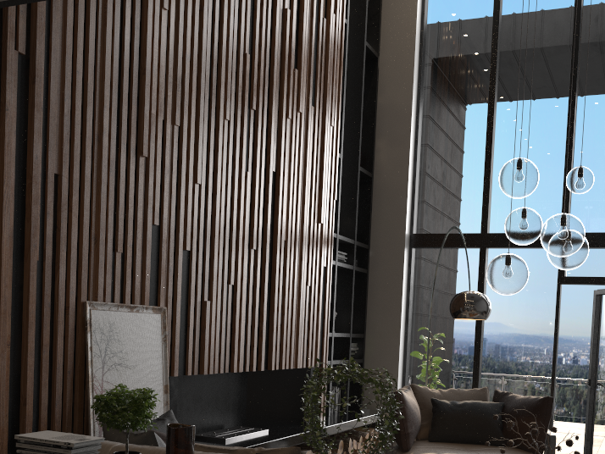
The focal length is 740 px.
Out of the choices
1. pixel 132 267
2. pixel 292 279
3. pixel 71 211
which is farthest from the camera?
pixel 292 279

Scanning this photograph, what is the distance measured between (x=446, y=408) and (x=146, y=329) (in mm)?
3058

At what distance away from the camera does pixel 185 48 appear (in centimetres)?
510

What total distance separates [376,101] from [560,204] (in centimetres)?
239

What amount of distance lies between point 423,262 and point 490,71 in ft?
7.23

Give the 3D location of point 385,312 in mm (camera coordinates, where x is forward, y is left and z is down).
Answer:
(8478, -949, 968)

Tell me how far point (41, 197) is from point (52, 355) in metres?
0.81

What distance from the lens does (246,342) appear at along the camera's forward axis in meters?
5.72

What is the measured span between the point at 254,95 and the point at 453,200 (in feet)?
11.4

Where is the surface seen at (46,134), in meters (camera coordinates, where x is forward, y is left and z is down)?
(3.97, 1.29, -0.45)

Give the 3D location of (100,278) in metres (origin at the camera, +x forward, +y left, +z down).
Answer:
(4.22, 1.13, 0.29)

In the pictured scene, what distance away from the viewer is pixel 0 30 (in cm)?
375

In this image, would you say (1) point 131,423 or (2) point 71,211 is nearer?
(1) point 131,423

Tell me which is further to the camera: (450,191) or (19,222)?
(450,191)

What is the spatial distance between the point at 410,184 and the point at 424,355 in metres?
1.97

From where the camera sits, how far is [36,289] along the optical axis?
3776 millimetres

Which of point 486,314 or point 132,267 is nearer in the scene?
point 132,267

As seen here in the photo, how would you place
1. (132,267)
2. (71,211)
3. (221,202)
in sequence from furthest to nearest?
(221,202) > (132,267) > (71,211)

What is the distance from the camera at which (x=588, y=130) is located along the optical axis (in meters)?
8.10

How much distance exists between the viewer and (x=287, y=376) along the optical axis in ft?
22.2

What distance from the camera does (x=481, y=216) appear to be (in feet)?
27.3

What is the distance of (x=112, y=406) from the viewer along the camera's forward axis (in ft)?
9.45

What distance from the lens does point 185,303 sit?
5.01 metres
